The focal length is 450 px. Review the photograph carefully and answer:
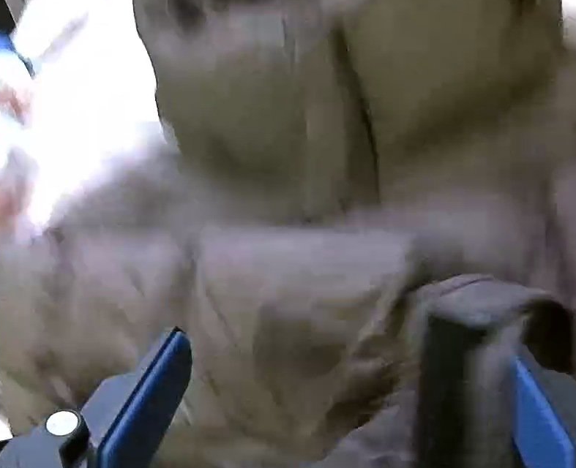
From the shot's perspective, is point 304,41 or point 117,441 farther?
point 304,41

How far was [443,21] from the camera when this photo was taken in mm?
192

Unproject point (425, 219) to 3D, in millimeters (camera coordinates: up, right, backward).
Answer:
(6, 59, -189)

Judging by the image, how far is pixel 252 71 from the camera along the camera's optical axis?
0.235m

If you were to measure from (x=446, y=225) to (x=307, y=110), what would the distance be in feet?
0.303

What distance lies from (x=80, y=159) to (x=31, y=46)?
36.5 cm

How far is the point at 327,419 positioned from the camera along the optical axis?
19.5cm

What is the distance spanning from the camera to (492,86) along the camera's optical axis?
0.671ft

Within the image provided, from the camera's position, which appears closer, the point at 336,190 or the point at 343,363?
the point at 343,363

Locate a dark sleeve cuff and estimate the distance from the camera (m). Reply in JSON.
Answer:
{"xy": [457, 379], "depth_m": 0.115}

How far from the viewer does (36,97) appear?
0.515 m

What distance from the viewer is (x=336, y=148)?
0.227 meters

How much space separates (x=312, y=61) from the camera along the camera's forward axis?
214 mm

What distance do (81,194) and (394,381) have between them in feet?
0.934

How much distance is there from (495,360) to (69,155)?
1.436ft

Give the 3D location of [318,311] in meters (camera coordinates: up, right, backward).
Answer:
(-0.033, 0.012, -0.191)

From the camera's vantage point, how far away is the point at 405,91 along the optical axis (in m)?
0.209

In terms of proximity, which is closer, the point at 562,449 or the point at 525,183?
the point at 562,449
